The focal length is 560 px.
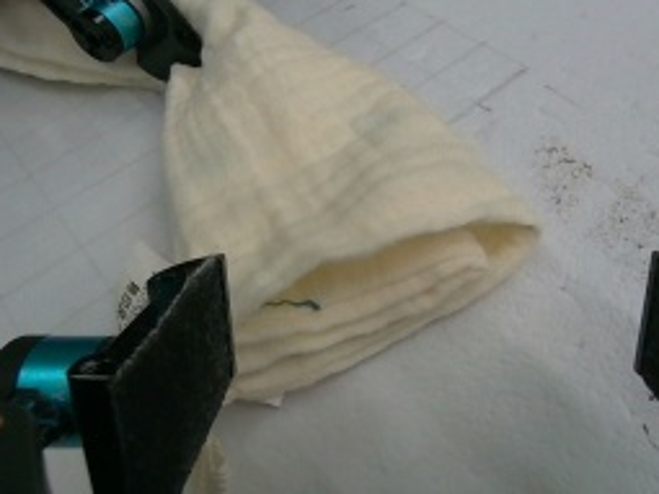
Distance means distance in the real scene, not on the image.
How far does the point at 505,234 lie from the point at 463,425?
4.2cm

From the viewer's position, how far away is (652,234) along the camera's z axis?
13.9 centimetres

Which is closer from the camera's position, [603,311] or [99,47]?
[603,311]

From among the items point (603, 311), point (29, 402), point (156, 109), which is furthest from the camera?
point (156, 109)

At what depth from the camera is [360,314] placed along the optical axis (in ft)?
0.341

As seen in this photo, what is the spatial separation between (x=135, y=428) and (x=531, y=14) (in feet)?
0.642

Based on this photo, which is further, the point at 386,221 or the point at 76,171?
the point at 76,171

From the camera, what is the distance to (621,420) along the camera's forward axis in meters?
0.113

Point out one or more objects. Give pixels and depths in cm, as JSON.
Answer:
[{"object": "cloth", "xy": [334, 203], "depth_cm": 10.7}]

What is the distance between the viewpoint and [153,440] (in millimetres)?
71

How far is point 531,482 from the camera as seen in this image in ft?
0.356

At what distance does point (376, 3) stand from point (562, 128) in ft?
0.304

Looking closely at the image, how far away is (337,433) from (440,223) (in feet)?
0.173

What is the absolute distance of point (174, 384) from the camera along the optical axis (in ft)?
0.254

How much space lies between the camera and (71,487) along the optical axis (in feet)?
0.379

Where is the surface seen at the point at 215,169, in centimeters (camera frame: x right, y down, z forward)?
(-2.5, -1.7, 12.8)

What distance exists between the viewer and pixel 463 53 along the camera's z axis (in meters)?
0.193

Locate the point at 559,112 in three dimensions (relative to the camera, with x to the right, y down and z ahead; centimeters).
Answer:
(7.1, -4.2, 17.0)
